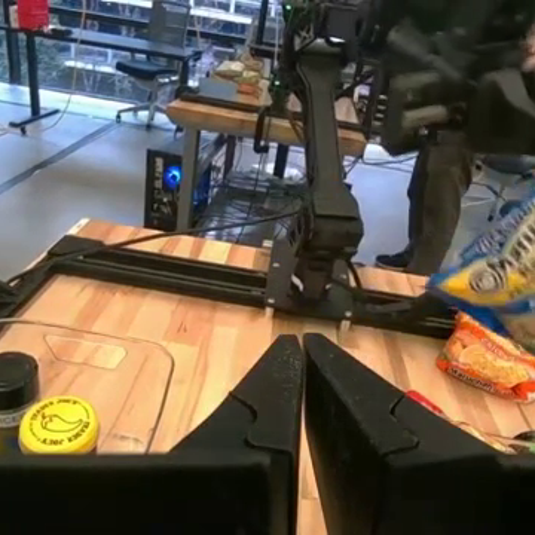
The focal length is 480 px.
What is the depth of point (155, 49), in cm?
378.3
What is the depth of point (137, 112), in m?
4.760
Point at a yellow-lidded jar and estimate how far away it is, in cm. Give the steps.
Position in the image: (58, 422)
Edges: (21, 425), (98, 425)
Span in the image = 98 - 21 = 77 px
Physical span ~ 4.8 cm
Distance from the camera = focal length * physical span / span in the image = 480 * 4.8 / 77 = 29.9 cm
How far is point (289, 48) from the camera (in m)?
0.665
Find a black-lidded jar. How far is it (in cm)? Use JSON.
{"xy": [6, 384], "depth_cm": 34.4}
